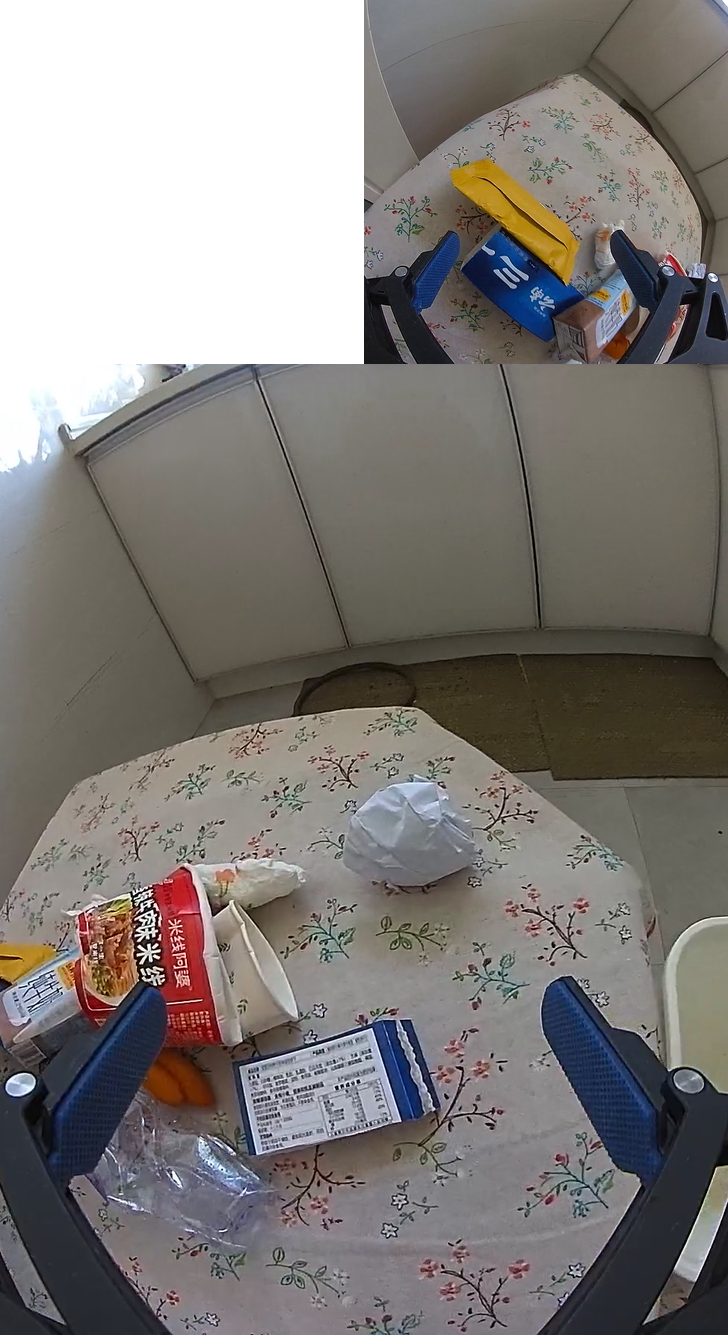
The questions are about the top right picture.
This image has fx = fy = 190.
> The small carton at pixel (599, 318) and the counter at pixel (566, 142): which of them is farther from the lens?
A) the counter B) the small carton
A
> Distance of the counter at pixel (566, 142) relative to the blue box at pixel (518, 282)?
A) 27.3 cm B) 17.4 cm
B
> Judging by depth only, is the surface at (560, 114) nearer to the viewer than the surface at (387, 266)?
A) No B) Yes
A
